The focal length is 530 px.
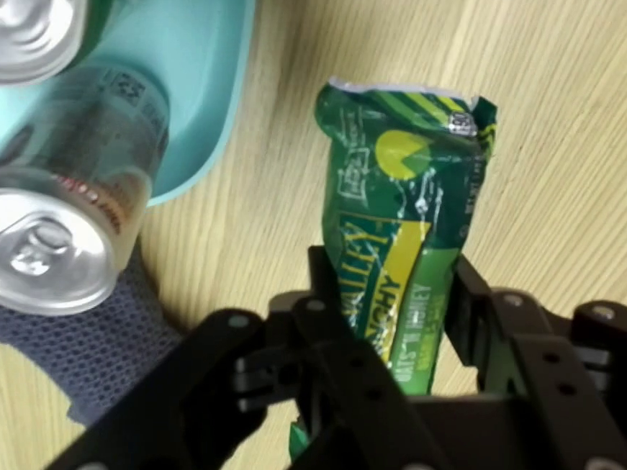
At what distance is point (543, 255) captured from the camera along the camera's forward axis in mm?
317

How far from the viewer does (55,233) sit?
159 millimetres

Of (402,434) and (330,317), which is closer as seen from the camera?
(402,434)

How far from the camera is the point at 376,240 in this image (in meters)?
0.14

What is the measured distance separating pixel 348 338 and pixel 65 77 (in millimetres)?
173

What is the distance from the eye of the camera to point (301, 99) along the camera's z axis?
25.1 cm

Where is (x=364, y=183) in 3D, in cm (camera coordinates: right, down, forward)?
(1.3, -1.3, 13.7)

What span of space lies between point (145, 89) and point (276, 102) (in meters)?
0.06

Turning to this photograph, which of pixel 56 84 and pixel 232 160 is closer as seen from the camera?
pixel 56 84

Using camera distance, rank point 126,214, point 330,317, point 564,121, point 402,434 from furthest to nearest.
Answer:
point 564,121 > point 126,214 > point 330,317 > point 402,434

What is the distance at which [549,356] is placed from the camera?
0.10 metres

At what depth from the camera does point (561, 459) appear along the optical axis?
7.5cm

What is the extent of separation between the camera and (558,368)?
95 mm

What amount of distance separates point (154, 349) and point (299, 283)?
3.64 inches

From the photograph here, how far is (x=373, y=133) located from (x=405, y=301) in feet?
0.16

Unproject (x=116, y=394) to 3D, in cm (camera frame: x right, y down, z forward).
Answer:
(-10.4, 8.5, 27.6)

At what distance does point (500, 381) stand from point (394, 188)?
5.1 cm

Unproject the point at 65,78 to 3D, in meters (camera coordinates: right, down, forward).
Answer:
(-0.102, -0.064, 0.211)

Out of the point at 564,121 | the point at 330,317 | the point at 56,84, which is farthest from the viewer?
the point at 564,121

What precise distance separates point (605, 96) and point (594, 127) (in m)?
0.02

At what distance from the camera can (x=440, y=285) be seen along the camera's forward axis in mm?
149

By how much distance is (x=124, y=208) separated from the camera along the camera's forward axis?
173 millimetres
